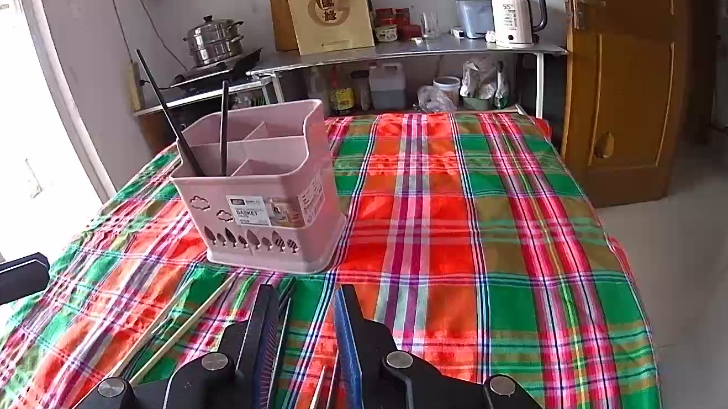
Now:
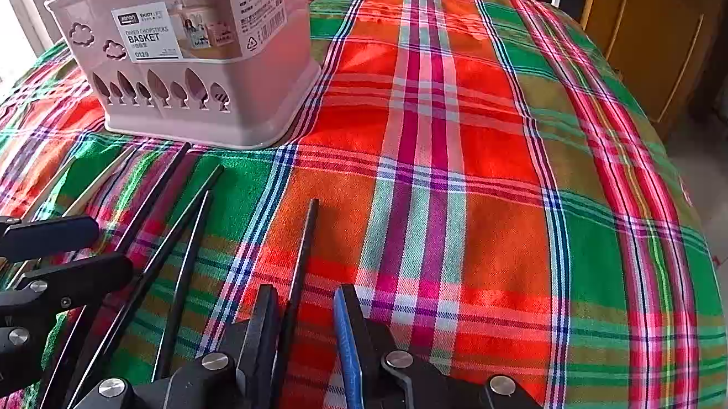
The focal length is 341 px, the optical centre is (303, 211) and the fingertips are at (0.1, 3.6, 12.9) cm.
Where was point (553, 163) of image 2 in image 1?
[486, 257]
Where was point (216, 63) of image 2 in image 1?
[291, 229]
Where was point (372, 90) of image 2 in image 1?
[377, 231]
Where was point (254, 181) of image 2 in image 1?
[315, 291]
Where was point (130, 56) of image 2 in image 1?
[236, 220]
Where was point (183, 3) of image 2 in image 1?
[273, 199]
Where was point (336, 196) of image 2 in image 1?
[359, 295]
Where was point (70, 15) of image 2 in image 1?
[192, 190]
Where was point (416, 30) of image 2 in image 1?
[407, 178]
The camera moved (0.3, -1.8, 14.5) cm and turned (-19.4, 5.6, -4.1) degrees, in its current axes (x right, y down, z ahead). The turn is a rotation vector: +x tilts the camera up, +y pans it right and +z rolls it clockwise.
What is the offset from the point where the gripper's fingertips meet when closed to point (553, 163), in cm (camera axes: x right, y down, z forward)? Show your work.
Same point in image 1: (486, 257)
Lens distortion: too large to triangulate
Depth by eye ≈ 15.1 cm
Right of the camera ≈ 13.9 cm
Down from the camera ≈ -2.6 cm
From the fingertips = (right, down, depth) - fingertips = (13.9, -2.6, 15.1) - (0.1, 3.6, 12.9) = (13.8, -6.2, 2.2) cm
Between the fingers? no
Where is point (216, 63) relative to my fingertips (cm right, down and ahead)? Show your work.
Same point in image 1: (291, 229)
Lens distortion: too large to triangulate
Depth by eye ≈ 14.6 cm
Right of the camera ≈ -4.1 cm
Down from the camera ≈ -6.9 cm
From the fingertips = (right, down, depth) - fingertips = (-4.1, -6.9, 14.6) - (0.1, 3.6, 12.9) = (-4.2, -10.5, 1.7) cm
Between the fingers? no
